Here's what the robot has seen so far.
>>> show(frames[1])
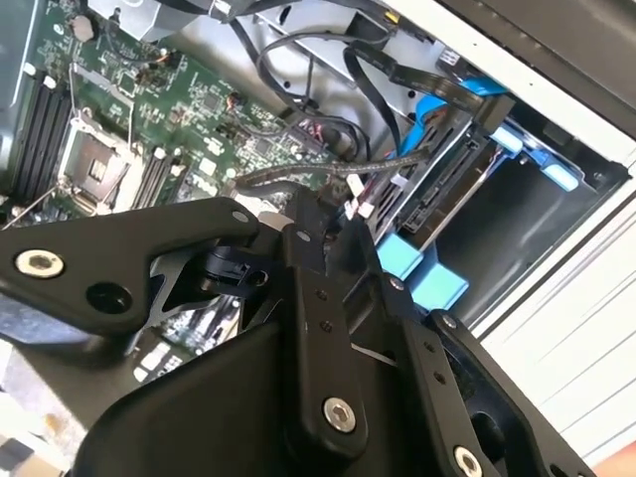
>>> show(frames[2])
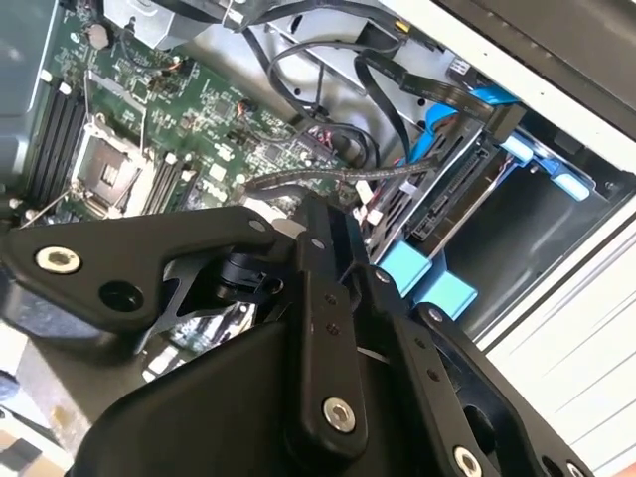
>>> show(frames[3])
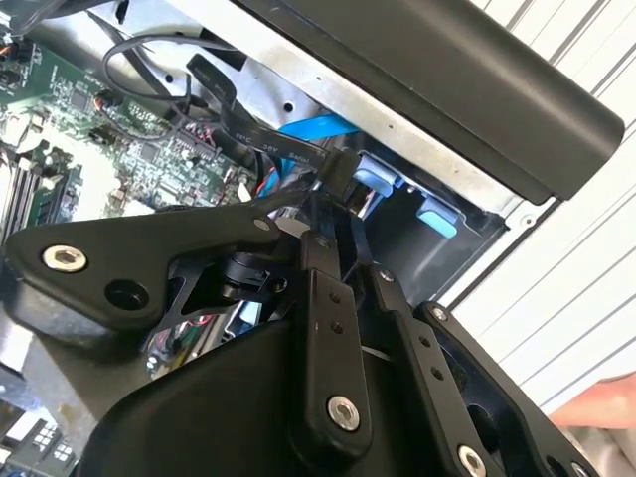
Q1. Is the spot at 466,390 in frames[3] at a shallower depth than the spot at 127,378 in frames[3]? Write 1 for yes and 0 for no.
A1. 0

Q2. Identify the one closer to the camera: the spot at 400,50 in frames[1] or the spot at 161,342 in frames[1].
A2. the spot at 400,50 in frames[1]

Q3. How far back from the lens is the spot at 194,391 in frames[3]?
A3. ~6.5 centimeters

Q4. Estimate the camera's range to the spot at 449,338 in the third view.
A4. ~10.8 centimeters

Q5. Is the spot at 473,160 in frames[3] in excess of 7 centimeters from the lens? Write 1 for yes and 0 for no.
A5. 1

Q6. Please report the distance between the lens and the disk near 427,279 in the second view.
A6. ~22.3 centimeters

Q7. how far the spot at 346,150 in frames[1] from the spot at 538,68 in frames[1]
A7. ~19.1 centimeters

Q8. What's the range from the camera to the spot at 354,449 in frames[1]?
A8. ~6.1 centimeters

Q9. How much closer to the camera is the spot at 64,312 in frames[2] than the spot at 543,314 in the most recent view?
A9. 28.3 centimeters

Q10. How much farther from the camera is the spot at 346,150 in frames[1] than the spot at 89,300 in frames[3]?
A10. 27.2 centimeters

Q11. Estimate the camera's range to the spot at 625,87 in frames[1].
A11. ~15.2 centimeters

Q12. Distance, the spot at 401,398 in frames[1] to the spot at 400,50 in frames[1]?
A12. ~20.3 centimeters

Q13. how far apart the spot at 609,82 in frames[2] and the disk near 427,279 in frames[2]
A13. ~12.2 centimeters

